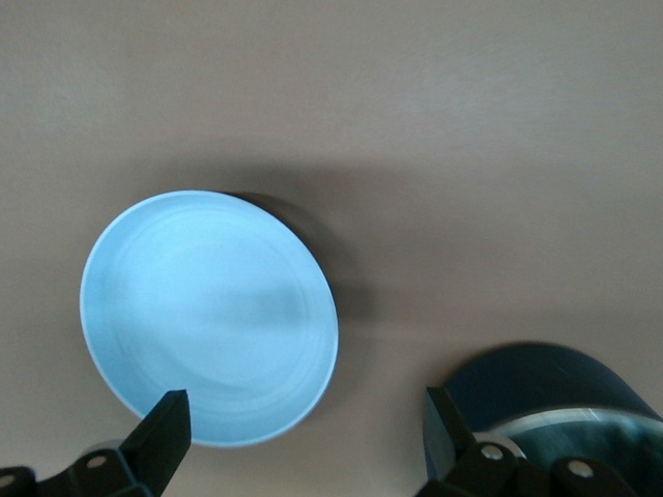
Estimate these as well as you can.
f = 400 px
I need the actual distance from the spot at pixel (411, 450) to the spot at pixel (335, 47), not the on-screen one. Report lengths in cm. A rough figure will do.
about 31 centimetres
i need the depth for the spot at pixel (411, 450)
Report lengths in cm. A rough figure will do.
about 33 centimetres
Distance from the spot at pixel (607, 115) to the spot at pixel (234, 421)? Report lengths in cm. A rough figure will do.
about 34 centimetres
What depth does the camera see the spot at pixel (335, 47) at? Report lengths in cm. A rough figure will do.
about 26 centimetres
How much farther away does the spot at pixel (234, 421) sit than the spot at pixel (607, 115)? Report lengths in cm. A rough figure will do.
about 7 centimetres
